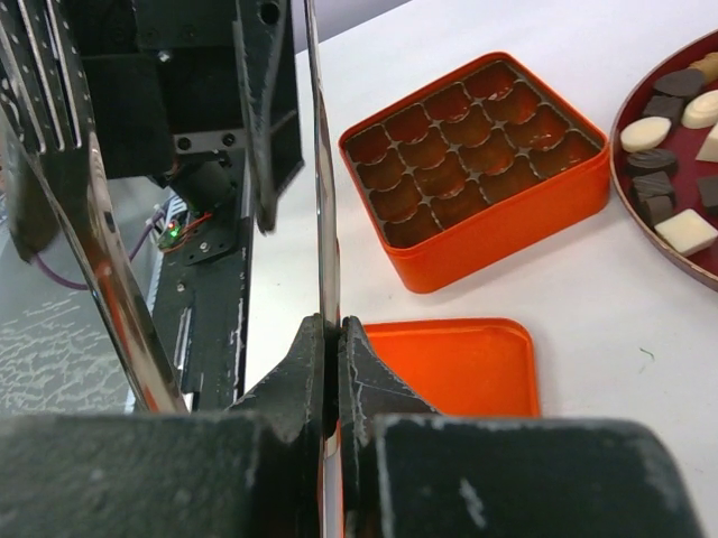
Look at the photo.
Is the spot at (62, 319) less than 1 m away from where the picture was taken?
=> yes
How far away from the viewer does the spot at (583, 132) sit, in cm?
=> approx. 37.9 cm
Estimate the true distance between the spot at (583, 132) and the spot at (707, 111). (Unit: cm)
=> approx. 10.3 cm
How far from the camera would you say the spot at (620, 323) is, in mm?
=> approx. 337 mm
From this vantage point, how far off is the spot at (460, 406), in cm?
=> approx. 34.1 cm
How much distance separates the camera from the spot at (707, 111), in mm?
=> approx. 389 mm
